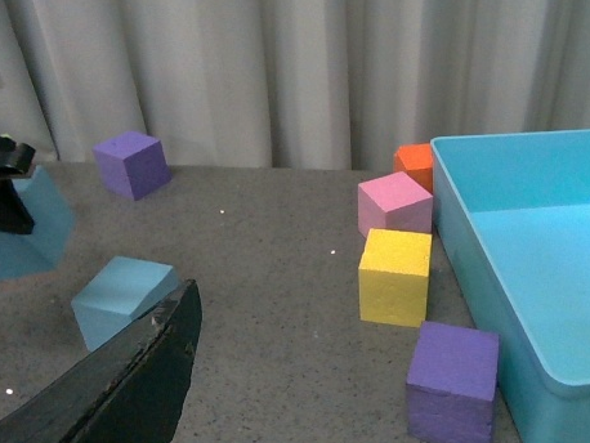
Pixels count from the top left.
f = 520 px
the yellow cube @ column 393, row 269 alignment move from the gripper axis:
right 2.0 centimeters, down 20.8 centimeters
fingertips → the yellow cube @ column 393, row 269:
32.9 centimeters
